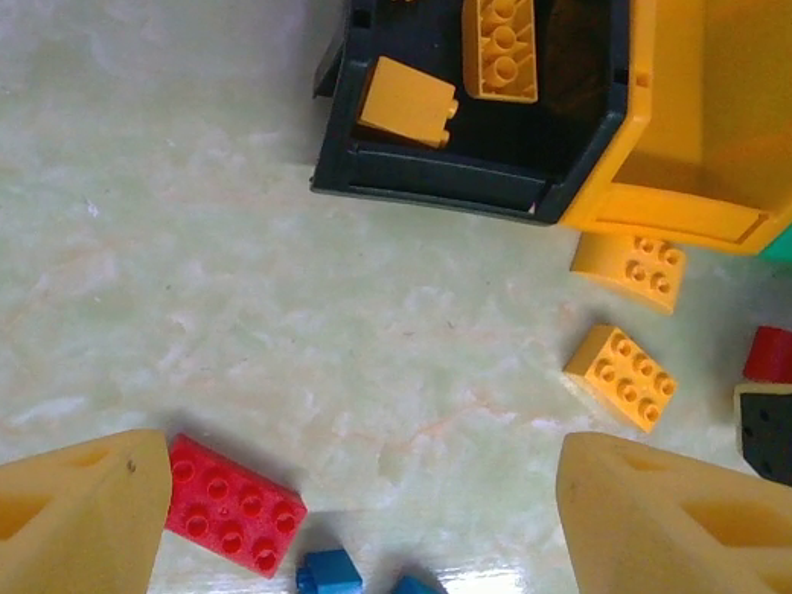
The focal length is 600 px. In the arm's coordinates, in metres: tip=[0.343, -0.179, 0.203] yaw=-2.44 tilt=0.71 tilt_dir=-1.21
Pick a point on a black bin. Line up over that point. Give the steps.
Black bin: at (479, 169)
Where the gripper would land: (251, 359)
Offset right in the image ≈ 0.092 m
Offset up in the image ≈ 0.084 m
Image right, in the arm's axes = (cos(yaw), sin(yaw)) = (cos(-2.44), sin(-2.44)) = (-0.764, -0.645)
Image up, in the arm's axes = (-sin(yaw), cos(yaw)) = (0.645, -0.764)
Move = offset right × image right + offset up × image up = 0.092 × (-0.764, -0.645) + 0.084 × (0.645, -0.764) = (-0.016, -0.124) m
New position = tip + move = (0.343, -0.179) + (-0.016, -0.124) = (0.327, -0.303) m
Distance to move = √((-0.016)² + (-0.124)²) = 0.125 m
Lined up before the move (within 0.02 m)? 0.125 ≥ 0.02, so no
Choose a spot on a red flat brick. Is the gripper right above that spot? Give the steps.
Red flat brick: at (235, 504)
Where the gripper would land: (251, 359)
Offset right in the image ≈ -0.006 m
Offset up in the image ≈ -0.059 m
Image right, in the arm's axes = (cos(yaw), sin(yaw)) = (cos(-2.44), sin(-2.44)) = (-0.764, -0.645)
Image up, in the arm's axes = (-sin(yaw), cos(yaw)) = (0.645, -0.764)
Move = offset right × image right + offset up × image up = -0.006 × (-0.764, -0.645) + (-0.059) × (0.645, -0.764) = (-0.033, 0.049) m
New position = tip + move = (0.343, -0.179) + (-0.033, 0.049) = (0.310, -0.130) m
Distance to move = √((-0.033)² + 0.049²) = 0.059 m
Lined up (within 0.02 m)? 0.059 ≥ 0.02, so no
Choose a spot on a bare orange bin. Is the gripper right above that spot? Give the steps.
Bare orange bin: at (722, 40)
Where the gripper would land: (251, 359)
Offset right in the image ≈ 0.262 m
Offset up in the image ≈ 0.181 m
Image right, in the arm's axes = (cos(yaw), sin(yaw)) = (cos(-2.44), sin(-2.44)) = (-0.764, -0.645)
Image up, in the arm's axes = (-sin(yaw), cos(yaw)) = (0.645, -0.764)
Move = offset right × image right + offset up × image up = 0.262 × (-0.764, -0.645) + 0.181 × (0.645, -0.764) = (-0.083, -0.307) m
New position = tip + move = (0.343, -0.179) + (-0.083, -0.307) = (0.260, -0.486) m
Distance to move = √((-0.083)² + (-0.307)²) = 0.318 m
Lined up (within 0.02 m)? 0.318 ≥ 0.02, so no
